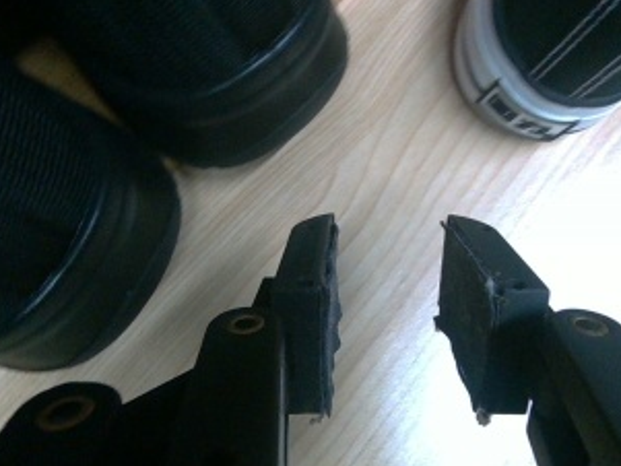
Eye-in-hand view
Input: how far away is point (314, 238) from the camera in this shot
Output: about 3.8 in
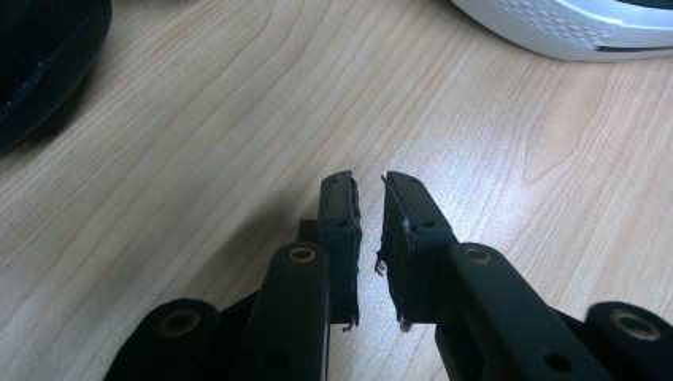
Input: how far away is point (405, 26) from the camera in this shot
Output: about 6.0 in
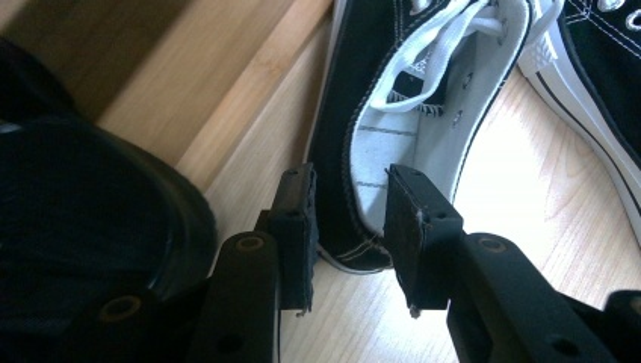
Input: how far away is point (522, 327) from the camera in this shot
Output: about 2.0 in
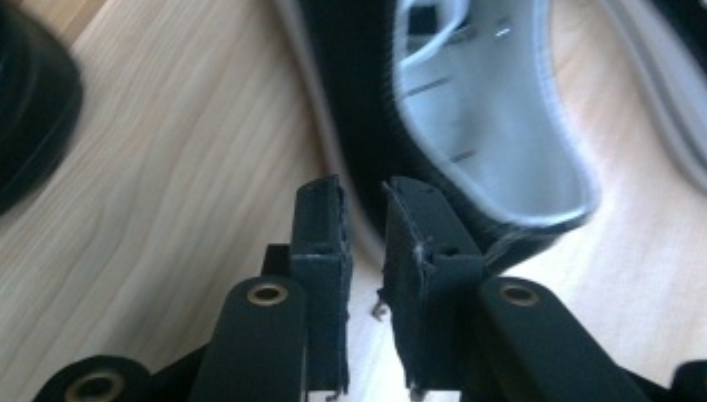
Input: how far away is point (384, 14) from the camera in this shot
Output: about 5.8 in
